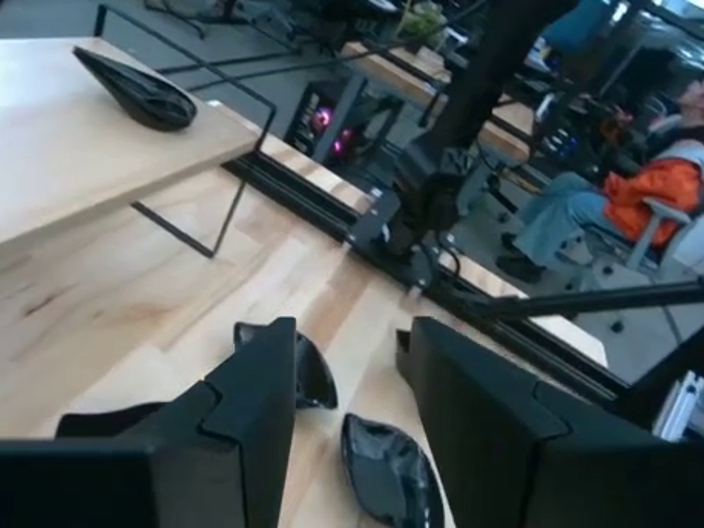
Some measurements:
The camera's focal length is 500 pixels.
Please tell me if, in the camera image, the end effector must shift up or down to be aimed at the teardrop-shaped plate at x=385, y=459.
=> Down.
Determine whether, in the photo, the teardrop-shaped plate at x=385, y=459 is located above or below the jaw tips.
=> In the photo, the teardrop-shaped plate at x=385, y=459 is below the jaw tips.
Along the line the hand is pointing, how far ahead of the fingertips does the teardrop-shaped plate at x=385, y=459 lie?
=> About 8.5 inches along the axis.
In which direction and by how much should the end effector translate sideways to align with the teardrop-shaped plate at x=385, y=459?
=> For the teardrop-shaped plate at x=385, y=459: 1.9 inches to the right.
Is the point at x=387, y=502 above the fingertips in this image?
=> No.
